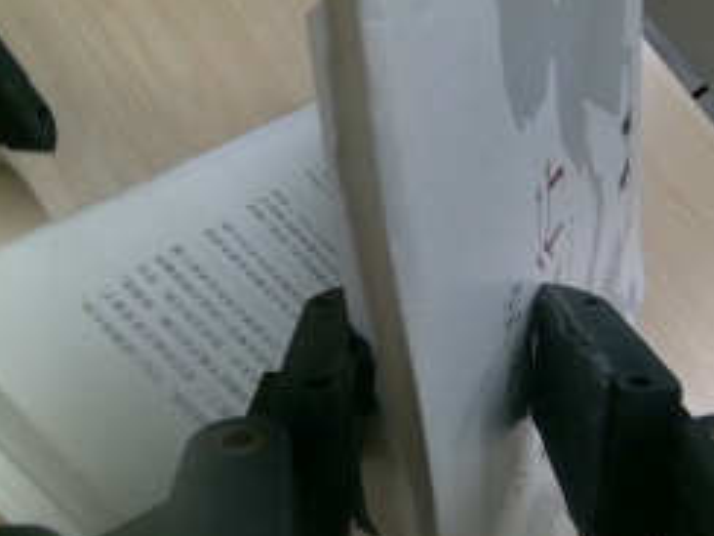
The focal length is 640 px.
what is distance of the spot at pixel column 376, row 142 to the camera
Looks like 6.9 cm.
what is distance of the spot at pixel column 220, row 434 to the camera
Looks like 6.8 cm.
what is distance of the spot at pixel column 109, row 16 to the camera
Looks like 26.4 cm.
what is distance of the spot at pixel column 630, row 443 to the camera
Looks like 6.9 cm.
what is distance of the spot at pixel column 414, row 379 to the camera
Looks like 7.6 cm.
